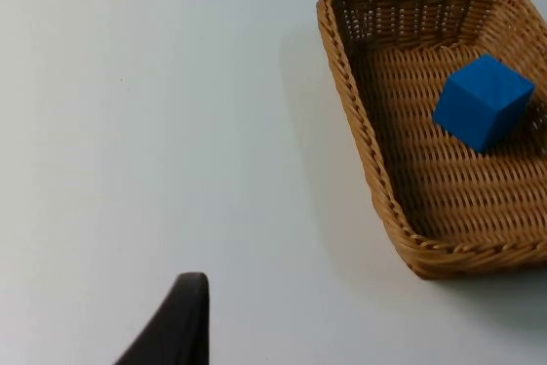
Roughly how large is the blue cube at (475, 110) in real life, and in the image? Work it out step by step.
Actual size ≈ 6.8 cm
Endpoints: (458, 137), (505, 66)
Size in the image = √((505 - 458)² + (137 - 66)²) = 85 px
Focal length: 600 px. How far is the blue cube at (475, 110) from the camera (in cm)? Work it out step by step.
Depth = focal length × actual size / size in the image = 600 × 6.8 / 85 = 48.0 cm
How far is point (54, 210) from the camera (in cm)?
46.8
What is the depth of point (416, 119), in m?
0.525
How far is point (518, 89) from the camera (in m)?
0.476
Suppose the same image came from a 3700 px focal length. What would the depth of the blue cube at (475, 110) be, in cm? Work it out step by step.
Depth = focal length × actual size / size in the image = 3700 × 6.8 / 85 = 296.0 cm
